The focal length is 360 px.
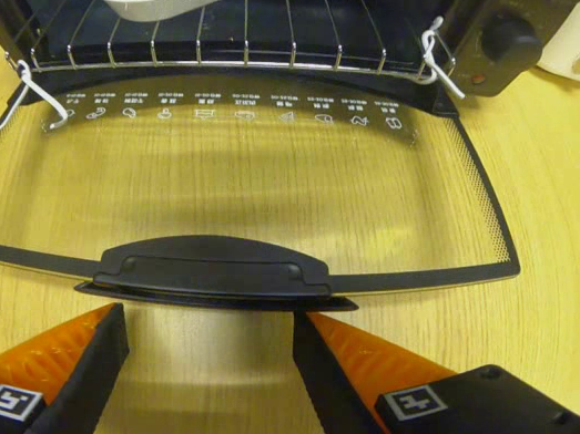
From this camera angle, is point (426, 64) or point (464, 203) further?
point (464, 203)

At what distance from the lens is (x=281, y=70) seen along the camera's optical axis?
0.611ft

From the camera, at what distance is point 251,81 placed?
0.220 m

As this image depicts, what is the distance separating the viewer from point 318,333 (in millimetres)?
134

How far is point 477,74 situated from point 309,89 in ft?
0.377

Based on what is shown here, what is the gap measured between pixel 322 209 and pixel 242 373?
4.13 inches

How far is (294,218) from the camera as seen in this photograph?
19.2cm

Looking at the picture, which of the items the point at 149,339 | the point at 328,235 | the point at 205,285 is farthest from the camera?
the point at 328,235

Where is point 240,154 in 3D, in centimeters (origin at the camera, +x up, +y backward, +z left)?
(4.0, -20.1, 2.8)

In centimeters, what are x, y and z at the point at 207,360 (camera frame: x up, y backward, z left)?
(-8.1, -16.0, 3.6)

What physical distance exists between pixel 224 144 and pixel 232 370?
0.460ft

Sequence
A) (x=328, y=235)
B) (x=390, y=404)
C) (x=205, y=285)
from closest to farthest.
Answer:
(x=390, y=404), (x=205, y=285), (x=328, y=235)

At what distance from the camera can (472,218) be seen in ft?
0.682

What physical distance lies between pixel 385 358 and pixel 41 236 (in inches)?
7.09

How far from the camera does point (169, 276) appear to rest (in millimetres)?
138

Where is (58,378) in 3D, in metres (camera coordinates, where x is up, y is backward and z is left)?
(-0.058, -0.082, 0.064)

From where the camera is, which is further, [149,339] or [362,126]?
[362,126]

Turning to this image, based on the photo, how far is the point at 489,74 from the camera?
0.195 m

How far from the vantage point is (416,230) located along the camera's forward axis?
199 millimetres

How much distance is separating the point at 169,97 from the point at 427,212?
17.7 centimetres

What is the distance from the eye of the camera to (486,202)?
0.696 feet

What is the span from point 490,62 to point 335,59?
0.334 ft

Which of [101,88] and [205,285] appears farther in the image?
[101,88]
